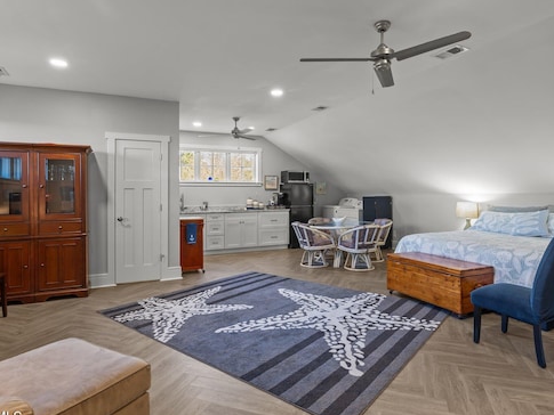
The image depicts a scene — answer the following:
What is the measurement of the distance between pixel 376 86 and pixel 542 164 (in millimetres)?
2599

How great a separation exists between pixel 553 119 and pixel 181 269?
5.28 metres

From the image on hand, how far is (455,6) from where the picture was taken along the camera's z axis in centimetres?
271

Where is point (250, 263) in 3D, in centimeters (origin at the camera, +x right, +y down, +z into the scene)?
(-47, 102, 663)

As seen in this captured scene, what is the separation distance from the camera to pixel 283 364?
2.71m

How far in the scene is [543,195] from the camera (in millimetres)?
5583

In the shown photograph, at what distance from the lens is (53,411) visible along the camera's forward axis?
4.64 ft

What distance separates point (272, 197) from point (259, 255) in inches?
71.8

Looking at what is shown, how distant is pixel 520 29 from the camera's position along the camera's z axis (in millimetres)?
3119

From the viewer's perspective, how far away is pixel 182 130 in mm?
7747

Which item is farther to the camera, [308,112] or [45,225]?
[308,112]

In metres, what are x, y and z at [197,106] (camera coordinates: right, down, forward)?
(-1.27, -1.62, 5.77)

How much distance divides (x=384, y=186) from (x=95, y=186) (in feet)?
19.0

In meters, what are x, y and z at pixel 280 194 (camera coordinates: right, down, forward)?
(0.09, -0.32, 8.70)

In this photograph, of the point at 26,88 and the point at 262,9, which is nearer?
the point at 262,9

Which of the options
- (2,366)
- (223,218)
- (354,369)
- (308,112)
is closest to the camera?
(2,366)

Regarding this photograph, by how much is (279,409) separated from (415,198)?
642 centimetres

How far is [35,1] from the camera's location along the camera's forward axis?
8.64ft

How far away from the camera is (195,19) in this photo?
2.92m

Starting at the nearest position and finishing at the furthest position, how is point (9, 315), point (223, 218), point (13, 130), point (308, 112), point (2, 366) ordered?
1. point (2, 366)
2. point (9, 315)
3. point (13, 130)
4. point (308, 112)
5. point (223, 218)

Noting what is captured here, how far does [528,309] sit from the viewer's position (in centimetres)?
262

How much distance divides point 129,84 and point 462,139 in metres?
4.71
